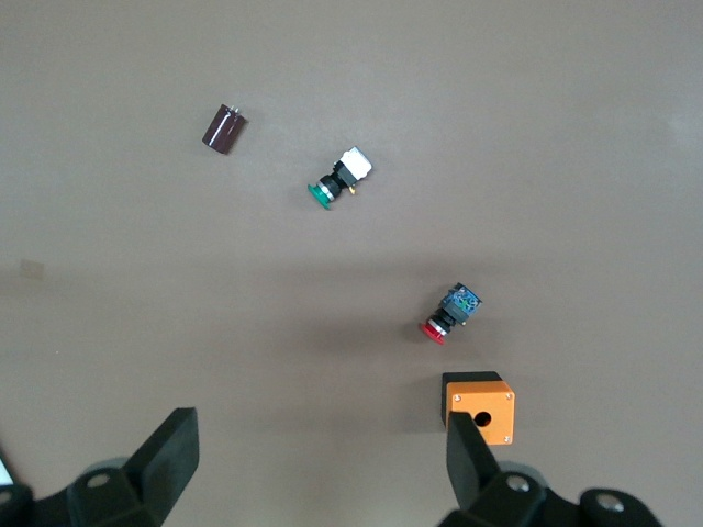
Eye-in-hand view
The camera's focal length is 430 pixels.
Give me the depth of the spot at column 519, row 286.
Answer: 56.0 centimetres
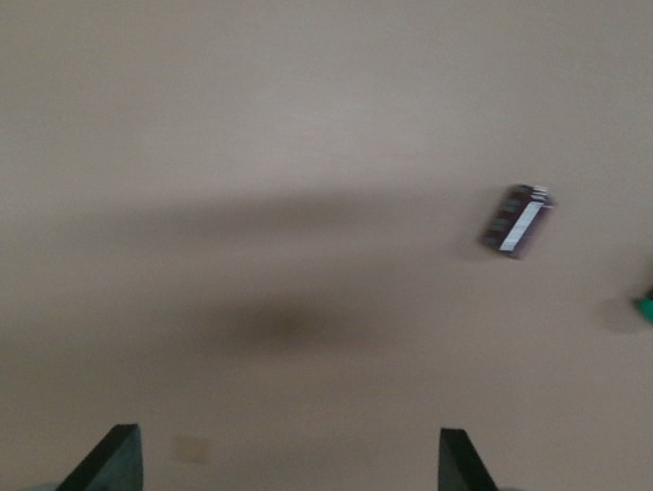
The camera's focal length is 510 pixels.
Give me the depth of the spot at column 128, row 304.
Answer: 39.2 centimetres
